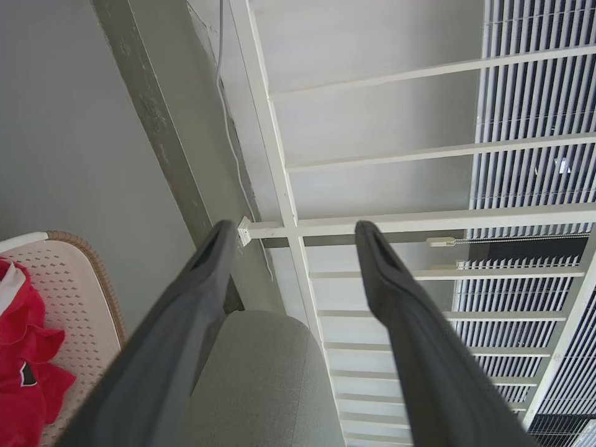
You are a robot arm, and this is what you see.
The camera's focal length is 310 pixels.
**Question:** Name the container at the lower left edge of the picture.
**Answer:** A pink laundry basket

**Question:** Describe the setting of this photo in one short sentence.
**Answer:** It looks like an indoor space or balcony with a plain grey floor, white metal bars and slatted blinds.

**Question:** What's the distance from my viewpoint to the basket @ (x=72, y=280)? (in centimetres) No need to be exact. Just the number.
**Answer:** 37

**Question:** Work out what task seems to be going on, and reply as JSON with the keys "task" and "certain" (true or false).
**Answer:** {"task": "handling laundry, perhaps moving clothes to or from a basket", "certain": false}

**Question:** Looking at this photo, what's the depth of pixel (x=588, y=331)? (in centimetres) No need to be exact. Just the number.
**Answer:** 107

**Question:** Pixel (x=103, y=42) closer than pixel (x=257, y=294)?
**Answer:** Yes.

